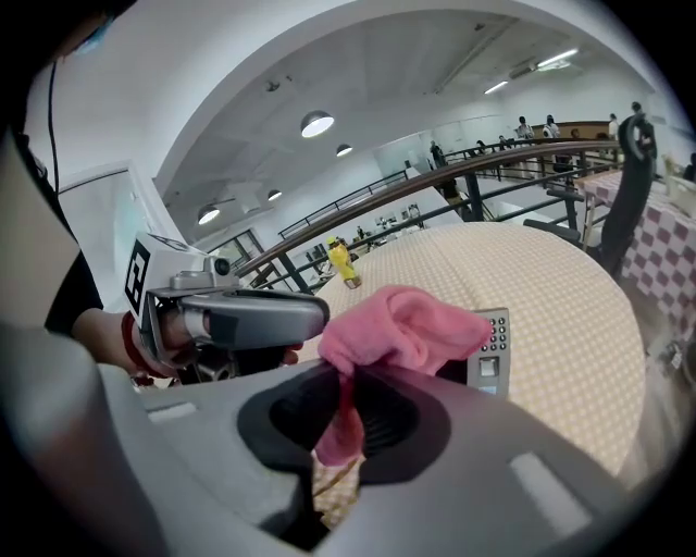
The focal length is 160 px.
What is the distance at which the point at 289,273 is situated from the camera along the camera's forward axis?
4.302 ft

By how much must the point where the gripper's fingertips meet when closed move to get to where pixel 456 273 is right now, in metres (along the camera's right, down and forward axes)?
(0.329, -0.065, 0.338)

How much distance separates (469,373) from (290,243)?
1.193m

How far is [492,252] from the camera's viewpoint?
1.409ft

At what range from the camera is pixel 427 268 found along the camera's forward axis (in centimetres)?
53.6

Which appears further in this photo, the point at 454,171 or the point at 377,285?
the point at 454,171

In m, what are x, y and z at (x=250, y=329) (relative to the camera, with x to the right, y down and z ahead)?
(-0.060, 0.031, 0.089)

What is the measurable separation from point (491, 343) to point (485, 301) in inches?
7.17

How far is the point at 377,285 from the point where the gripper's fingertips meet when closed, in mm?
507

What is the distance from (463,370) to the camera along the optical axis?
0.672ft

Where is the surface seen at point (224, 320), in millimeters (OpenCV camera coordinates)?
(-78, 27, 86)

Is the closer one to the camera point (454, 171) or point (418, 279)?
point (418, 279)

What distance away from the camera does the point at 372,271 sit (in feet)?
2.305

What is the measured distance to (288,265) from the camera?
129.3 cm

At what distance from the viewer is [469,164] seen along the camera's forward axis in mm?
732

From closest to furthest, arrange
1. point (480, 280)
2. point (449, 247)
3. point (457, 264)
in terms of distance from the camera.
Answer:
point (480, 280)
point (457, 264)
point (449, 247)

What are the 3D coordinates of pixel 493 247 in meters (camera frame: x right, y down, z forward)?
(0.485, -0.101, 0.446)

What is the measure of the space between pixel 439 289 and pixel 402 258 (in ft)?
0.880

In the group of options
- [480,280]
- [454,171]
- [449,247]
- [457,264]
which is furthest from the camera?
[454,171]

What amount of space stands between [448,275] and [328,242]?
0.416 metres

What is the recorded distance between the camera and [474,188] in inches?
31.48

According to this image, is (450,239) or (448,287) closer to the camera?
(448,287)

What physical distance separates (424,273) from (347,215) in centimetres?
66.2

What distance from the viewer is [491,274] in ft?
1.216

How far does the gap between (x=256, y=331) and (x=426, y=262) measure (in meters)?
0.588
